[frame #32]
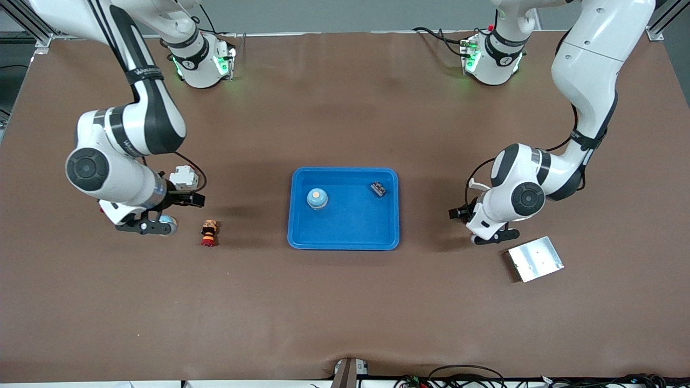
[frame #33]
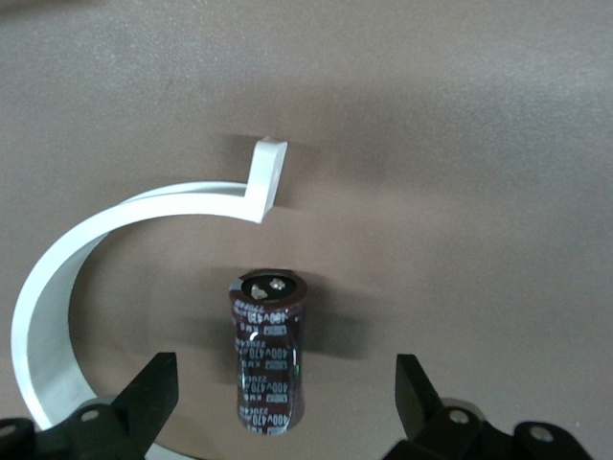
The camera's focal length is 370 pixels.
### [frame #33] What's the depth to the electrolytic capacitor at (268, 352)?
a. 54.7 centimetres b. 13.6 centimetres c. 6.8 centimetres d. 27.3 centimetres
b

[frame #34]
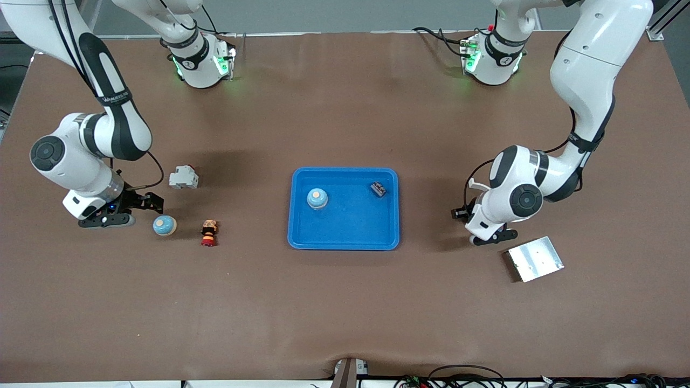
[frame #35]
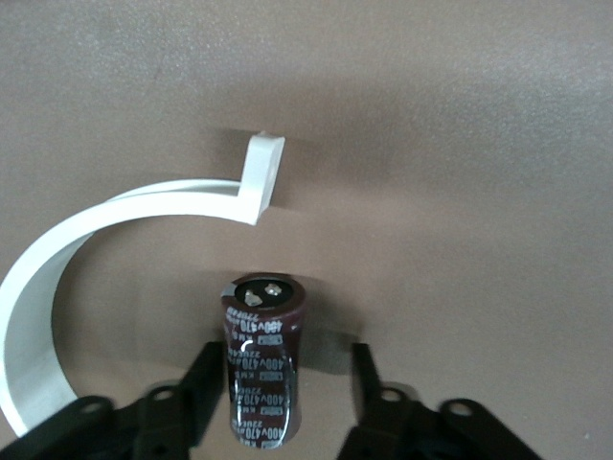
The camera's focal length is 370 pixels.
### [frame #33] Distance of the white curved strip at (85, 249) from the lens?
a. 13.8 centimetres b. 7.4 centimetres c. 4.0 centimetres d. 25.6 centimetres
a

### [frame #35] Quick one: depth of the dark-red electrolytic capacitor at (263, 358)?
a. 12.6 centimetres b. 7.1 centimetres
a

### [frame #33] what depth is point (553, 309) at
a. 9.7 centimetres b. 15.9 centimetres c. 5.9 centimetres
b

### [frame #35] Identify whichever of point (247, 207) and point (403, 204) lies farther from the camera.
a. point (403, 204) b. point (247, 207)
a

